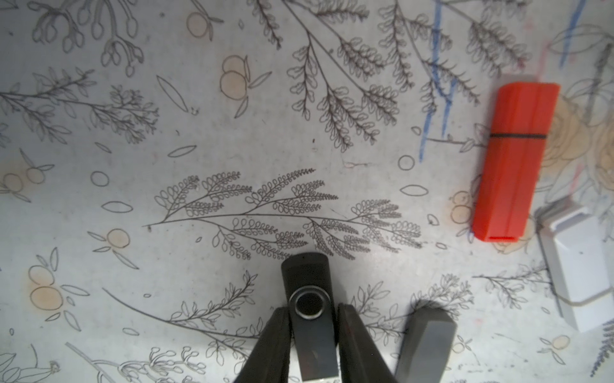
[request] Please report the distance between the lens and pixel (x=555, y=183).
[reply] Pixel (x=555, y=183) sits about 8.7 cm away.
[request] What is the direct line distance between pixel (x=60, y=289) and pixel (x=540, y=37)?
[reply] Close to 20.5 cm.
[request] Please report the distance between the lens and pixel (x=208, y=29).
[reply] Roughly 7.1 cm.
[request] Depth estimate for pixel (x=241, y=308), please.
[reply] That's 9.4 cm.
